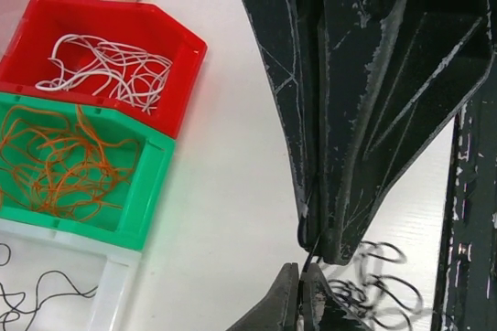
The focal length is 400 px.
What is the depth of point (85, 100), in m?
0.372
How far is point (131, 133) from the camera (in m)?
0.385
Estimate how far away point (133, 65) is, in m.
0.459
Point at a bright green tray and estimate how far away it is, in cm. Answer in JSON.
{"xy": [118, 228], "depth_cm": 37.2}
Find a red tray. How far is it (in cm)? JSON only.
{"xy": [129, 23], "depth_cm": 41.8}
